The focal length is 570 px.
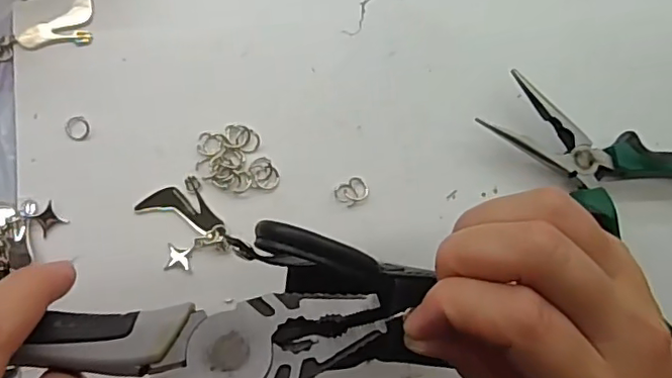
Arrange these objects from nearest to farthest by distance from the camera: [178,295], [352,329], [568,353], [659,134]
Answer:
[568,353], [352,329], [178,295], [659,134]

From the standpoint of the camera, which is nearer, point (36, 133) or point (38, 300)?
point (38, 300)

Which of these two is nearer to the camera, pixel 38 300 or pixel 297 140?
pixel 38 300

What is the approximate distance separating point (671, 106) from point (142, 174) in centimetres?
29.3

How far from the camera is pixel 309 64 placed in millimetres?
310

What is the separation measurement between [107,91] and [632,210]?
0.296 meters

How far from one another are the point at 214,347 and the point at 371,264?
0.062 m

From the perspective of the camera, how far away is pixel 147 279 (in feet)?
0.939

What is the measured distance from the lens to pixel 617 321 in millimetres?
167

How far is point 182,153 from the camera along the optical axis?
297mm

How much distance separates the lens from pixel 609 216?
0.289 m

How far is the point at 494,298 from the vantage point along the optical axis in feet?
0.537

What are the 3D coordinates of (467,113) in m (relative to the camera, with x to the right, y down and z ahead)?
(0.072, -0.041, 0.311)

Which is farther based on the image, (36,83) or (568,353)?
(36,83)

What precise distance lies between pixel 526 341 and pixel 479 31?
0.683ft

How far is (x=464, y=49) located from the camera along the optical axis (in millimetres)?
317

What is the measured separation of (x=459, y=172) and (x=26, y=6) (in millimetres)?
246

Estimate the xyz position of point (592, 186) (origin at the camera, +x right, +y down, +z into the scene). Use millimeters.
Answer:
(132, -1, 294)

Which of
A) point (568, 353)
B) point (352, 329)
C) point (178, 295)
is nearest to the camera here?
point (568, 353)

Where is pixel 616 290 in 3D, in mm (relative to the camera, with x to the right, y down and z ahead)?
(83, 30, 169)

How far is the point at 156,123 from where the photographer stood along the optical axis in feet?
0.984

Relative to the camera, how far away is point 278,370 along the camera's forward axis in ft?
0.582

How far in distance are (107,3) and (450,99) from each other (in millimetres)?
192
